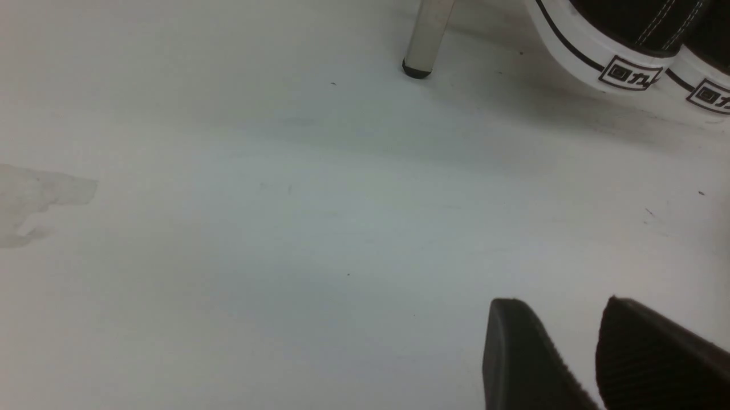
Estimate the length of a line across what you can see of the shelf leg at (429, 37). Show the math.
Real size ≈ 2.0 cm
Edges: (412, 32), (440, 41)
Size in pixels = √((440 - 412)² + (41 - 32)²) = 29 px
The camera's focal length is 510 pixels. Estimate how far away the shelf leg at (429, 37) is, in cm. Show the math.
Distance = focal length · real size / size in pixels = 510 · 2.0 / 29 = 35.2 cm
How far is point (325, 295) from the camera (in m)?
0.237
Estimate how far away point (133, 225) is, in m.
0.237
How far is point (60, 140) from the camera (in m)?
0.261
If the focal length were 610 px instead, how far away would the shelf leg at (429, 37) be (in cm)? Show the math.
Distance = focal length · real size / size in pixels = 610 · 2.0 / 29 = 42.1 cm
